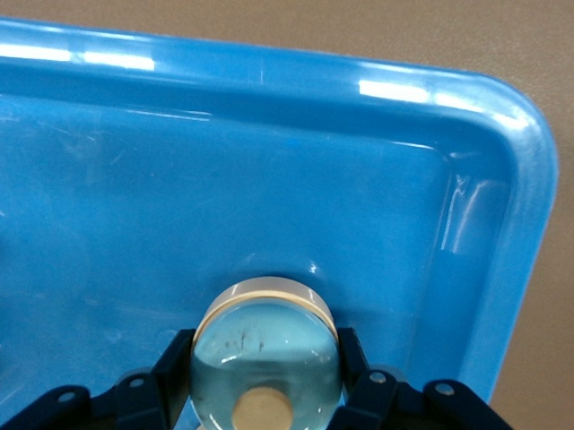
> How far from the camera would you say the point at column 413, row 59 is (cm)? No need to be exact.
13 cm, roughly.
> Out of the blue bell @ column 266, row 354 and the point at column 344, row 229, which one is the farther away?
The point at column 344, row 229, by depth.
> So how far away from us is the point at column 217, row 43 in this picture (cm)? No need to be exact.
That's 10 cm.
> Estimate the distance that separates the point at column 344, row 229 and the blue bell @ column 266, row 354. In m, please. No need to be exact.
About 0.06 m apart.
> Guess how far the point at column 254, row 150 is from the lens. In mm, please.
Looks like 143 mm.
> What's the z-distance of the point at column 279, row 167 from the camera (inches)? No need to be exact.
Close to 6 in.
